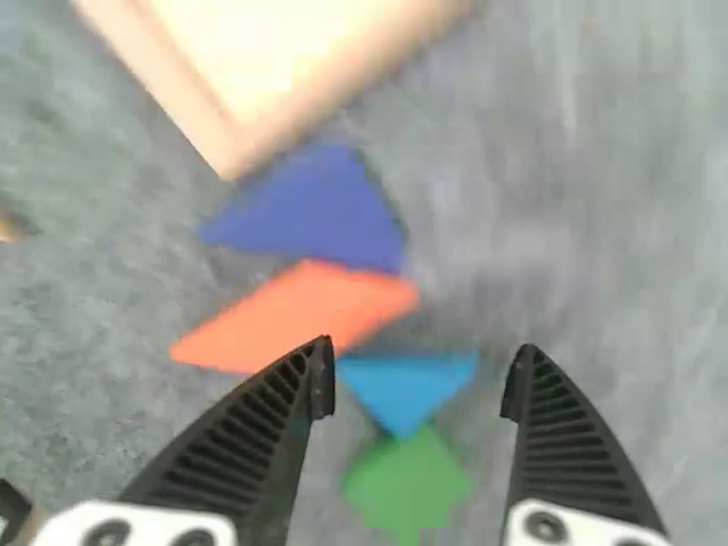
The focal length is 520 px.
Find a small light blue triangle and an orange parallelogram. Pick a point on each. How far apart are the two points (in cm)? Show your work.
Small light blue triangle: at (407, 388), depth ≈ 17.3 cm
Orange parallelogram: at (302, 319), depth ≈ 15.6 cm
Difference across the image ≈ 4.2 cm
Depth difference = 17.3 − 15.6 = 1.7 cm
Distance = √(difference across the image² + depth difference²) = √(4.2² + 1.7²) = 4.5 cm
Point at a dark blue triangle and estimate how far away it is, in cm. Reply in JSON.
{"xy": [313, 211], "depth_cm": 15.0}
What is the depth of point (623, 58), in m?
0.167
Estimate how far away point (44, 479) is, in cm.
16.2
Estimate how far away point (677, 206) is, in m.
0.185
